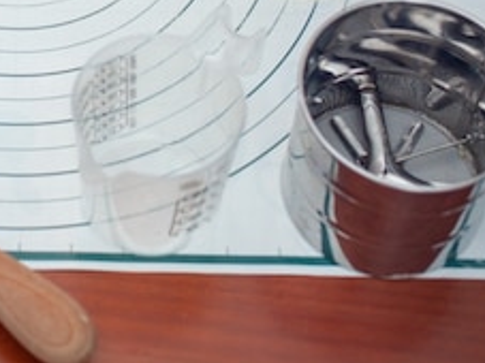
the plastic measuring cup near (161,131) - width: 8.2 cm
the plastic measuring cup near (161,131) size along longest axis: 12.7 cm
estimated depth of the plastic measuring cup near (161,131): 96.5 cm
